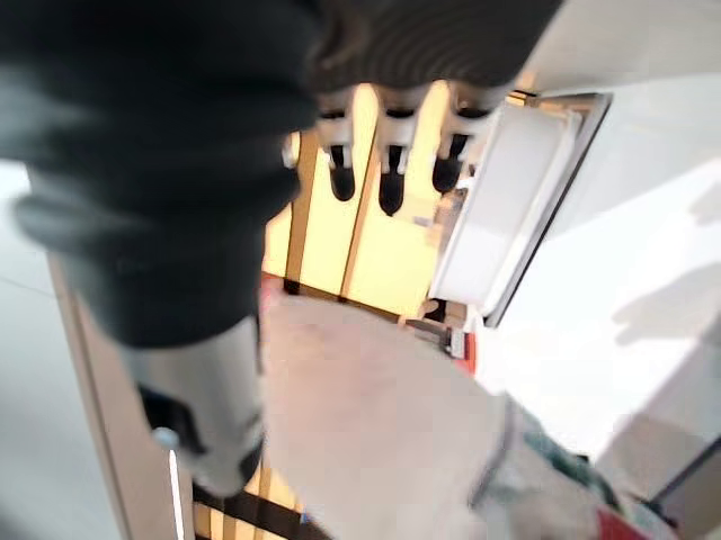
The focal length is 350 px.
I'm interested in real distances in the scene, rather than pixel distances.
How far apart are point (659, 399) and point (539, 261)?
10.23 inches

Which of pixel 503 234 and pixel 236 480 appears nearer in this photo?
pixel 236 480

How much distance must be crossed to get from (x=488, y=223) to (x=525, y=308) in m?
0.11

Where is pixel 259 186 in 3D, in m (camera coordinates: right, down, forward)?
(-0.013, -0.016, 0.057)

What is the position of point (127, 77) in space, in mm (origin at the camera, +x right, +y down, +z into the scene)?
(-26, -25, 43)

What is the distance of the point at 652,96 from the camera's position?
0.921 ft

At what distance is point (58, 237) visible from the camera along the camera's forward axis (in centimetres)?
5.2

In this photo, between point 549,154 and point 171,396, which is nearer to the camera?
point 171,396

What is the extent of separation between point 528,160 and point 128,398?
104.3cm

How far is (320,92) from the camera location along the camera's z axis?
0.09 meters

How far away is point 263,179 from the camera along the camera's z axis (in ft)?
0.19

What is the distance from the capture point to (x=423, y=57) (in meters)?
0.08

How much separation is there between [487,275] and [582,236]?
146 millimetres

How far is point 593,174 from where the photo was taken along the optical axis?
13.76 inches

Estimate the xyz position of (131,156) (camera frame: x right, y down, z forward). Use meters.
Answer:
(-0.028, -0.017, 0.047)

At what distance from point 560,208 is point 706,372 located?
0.919ft

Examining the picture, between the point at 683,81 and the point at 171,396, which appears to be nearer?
the point at 171,396

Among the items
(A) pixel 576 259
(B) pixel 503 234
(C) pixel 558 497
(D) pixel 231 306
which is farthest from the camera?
(B) pixel 503 234

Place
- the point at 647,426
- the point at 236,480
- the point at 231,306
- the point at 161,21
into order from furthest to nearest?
the point at 647,426
the point at 236,480
the point at 231,306
the point at 161,21

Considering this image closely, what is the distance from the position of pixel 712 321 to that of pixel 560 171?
0.27 meters

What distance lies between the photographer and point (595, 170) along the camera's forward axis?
0.35 metres

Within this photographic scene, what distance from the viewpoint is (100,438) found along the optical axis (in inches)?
34.99

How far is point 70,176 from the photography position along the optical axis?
0.05m
